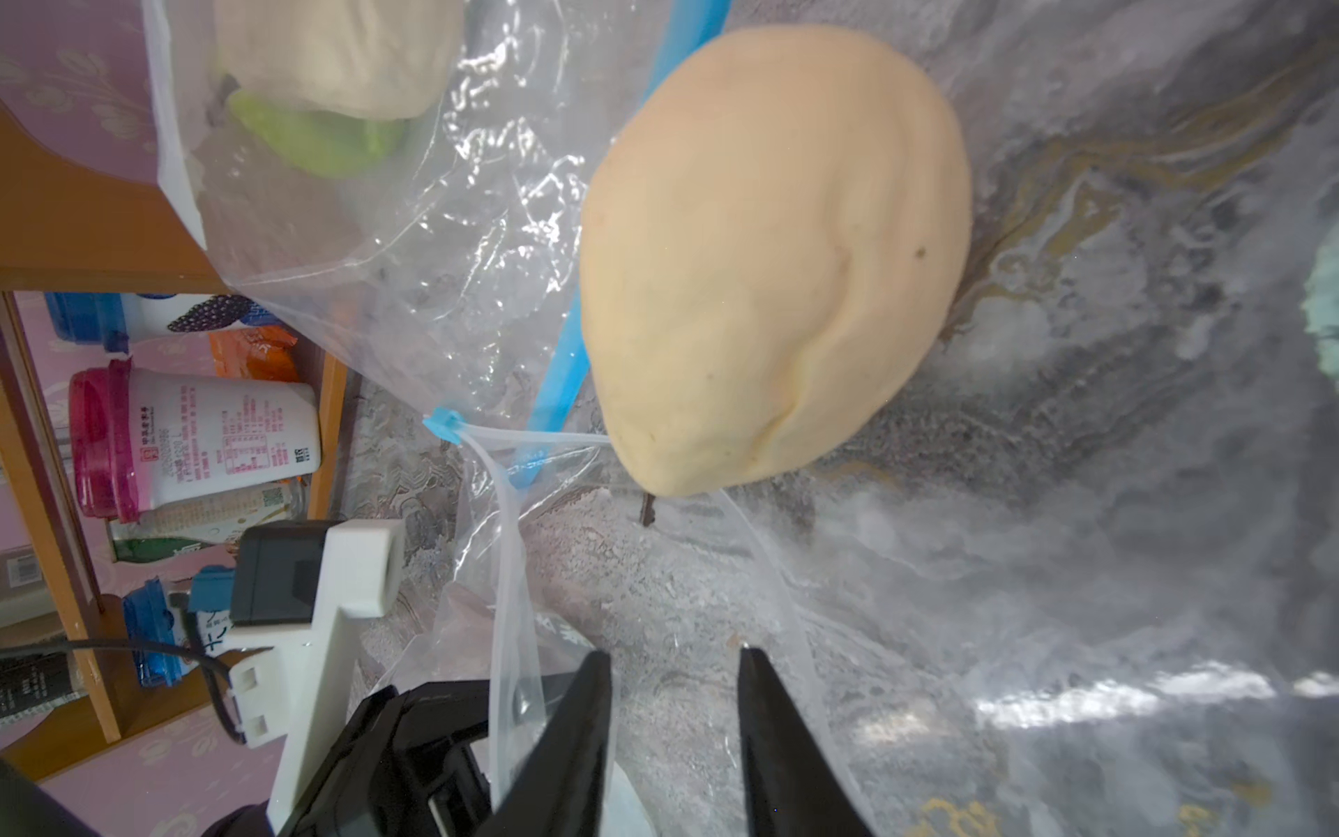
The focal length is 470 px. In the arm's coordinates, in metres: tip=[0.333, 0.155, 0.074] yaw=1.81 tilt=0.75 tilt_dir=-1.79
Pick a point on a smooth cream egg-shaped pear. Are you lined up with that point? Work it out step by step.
Smooth cream egg-shaped pear: pixel (775, 252)
Spot straight below the gripper: (806, 563)
Gap right in the image ≈ 0.017 m, after correcting for the viewing angle (in raw pixels, the point is left of the landing spot)
Gap up in the image ≈ 0.076 m
Image right, in the arm's axes = (cos(yaw), sin(yaw)) = (cos(1.81), sin(1.81)) = (-0.237, 0.972)
Image up, in the arm's axes = (-sin(yaw), cos(yaw)) = (-0.972, -0.237)
Move = gap right · image right + gap up · image up = 0.017 · (-0.237, 0.972) + 0.076 · (-0.972, -0.237) = (-0.078, -0.001) m
Goal = tip + move = (0.333, 0.155) + (-0.078, -0.001) = (0.255, 0.154) m
Length of the move = √((-0.078)² + (-0.001)²) = 0.078 m
Lined up (within 0.02 m)? 0.078 ≥ 0.02, so no
